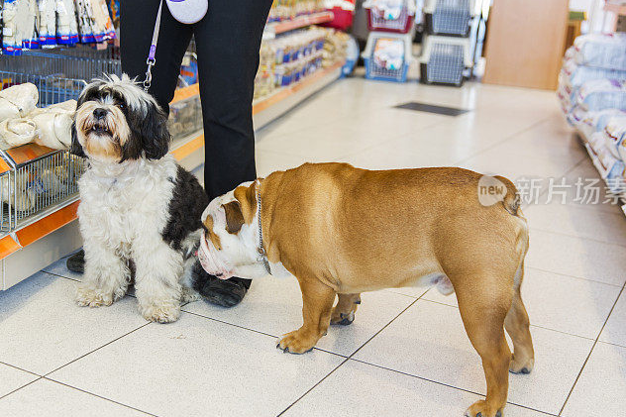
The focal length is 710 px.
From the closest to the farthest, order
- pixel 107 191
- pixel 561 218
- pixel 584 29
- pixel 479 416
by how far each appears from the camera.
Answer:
pixel 479 416 < pixel 107 191 < pixel 561 218 < pixel 584 29

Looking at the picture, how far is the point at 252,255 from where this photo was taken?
202cm

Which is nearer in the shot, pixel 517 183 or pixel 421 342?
pixel 421 342

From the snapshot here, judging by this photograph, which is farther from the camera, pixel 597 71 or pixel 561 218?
pixel 597 71

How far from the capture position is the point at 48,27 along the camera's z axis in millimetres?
2658

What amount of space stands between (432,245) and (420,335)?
588 millimetres

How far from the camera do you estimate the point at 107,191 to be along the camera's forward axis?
6.96 ft

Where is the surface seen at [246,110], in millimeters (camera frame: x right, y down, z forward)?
(-220, -322, 2308)

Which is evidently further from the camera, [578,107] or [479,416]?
[578,107]

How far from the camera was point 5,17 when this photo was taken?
251 centimetres

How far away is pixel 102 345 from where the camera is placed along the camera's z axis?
2005 millimetres

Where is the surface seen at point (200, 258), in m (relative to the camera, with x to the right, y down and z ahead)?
(-0.33, 0.14, 2.07)

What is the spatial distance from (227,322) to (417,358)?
0.59 metres

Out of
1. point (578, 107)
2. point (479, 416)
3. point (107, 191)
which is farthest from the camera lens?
point (578, 107)

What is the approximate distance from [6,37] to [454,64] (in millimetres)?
5899

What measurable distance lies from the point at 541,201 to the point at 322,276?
2231mm

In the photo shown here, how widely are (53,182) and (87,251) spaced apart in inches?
14.4

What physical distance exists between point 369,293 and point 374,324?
0.24m

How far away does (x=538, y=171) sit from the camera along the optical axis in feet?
14.3

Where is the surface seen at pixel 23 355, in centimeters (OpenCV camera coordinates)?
(-78, 40, 190)

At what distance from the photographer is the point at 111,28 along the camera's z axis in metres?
2.99

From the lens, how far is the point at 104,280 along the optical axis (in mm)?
2259

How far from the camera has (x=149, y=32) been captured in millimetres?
2247
